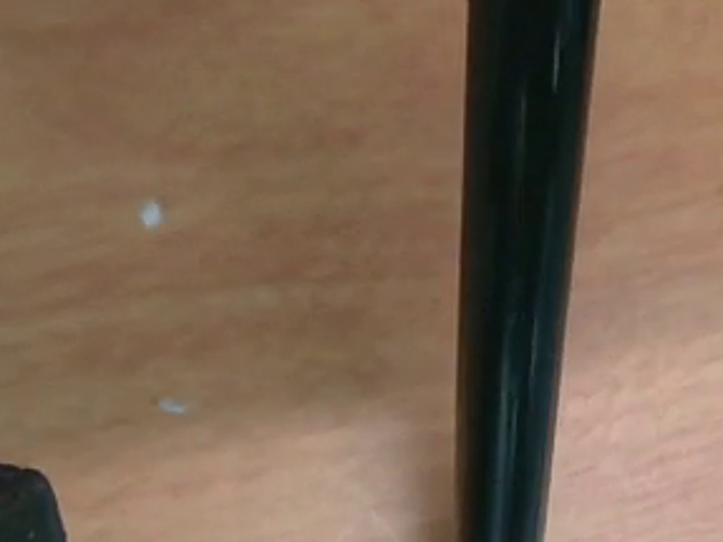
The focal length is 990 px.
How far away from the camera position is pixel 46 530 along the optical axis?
101mm

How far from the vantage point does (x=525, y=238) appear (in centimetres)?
10.1

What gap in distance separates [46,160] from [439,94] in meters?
0.06

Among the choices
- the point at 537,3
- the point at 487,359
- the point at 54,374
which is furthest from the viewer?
the point at 54,374

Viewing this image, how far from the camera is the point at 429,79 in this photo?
0.16 m

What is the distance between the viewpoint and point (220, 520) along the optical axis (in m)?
0.17

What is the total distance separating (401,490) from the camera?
0.17m

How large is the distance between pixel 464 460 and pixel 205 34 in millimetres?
76

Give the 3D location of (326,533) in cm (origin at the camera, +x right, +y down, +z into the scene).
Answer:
(-0.5, 4.2, 16.7)

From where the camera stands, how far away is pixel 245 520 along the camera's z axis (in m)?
0.17

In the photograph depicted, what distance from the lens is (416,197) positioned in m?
0.16

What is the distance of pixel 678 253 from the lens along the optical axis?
166 millimetres

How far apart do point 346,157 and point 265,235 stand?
1.8 centimetres

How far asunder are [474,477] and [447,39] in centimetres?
7.1

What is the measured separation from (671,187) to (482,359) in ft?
0.23

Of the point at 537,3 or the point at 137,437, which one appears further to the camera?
the point at 137,437

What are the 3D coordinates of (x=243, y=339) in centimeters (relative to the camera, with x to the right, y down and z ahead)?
(-1.8, 1.0, 16.1)

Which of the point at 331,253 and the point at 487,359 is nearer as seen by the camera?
the point at 487,359

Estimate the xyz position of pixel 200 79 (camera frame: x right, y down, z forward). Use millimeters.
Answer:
(-24, -30, 155)

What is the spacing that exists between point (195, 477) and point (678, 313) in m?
0.08

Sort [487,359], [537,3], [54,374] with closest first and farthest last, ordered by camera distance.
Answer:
[537,3], [487,359], [54,374]

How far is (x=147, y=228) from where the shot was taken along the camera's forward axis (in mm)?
157
